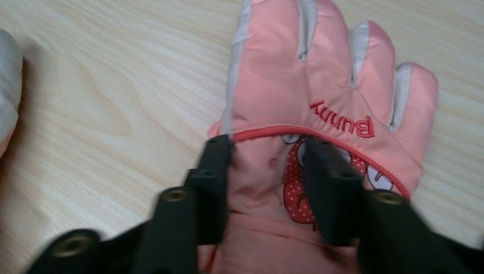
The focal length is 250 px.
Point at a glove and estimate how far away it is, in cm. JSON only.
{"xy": [316, 85], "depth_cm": 10.6}
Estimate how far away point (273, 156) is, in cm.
9.7
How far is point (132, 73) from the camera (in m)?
0.161
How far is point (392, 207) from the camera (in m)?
0.062
